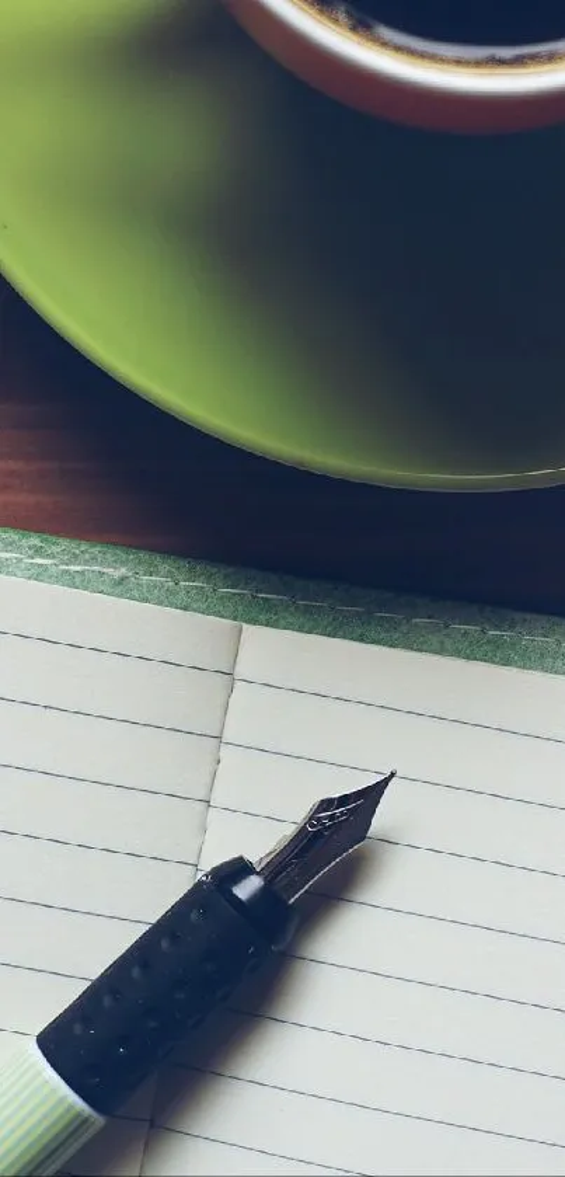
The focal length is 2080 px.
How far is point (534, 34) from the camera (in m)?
0.215
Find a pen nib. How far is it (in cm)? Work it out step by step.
Location: (321, 839)
Edge pixels: (271, 885), (393, 775)
Span in the image = √((393 − 271)² + (885 − 775)²) = 164 px
True span ≈ 1.8 cm
Distance = focal length × true span / span in the image = 2080 × 1.8 / 164 = 22.8 cm
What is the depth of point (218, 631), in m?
0.240
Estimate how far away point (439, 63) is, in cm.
20.6
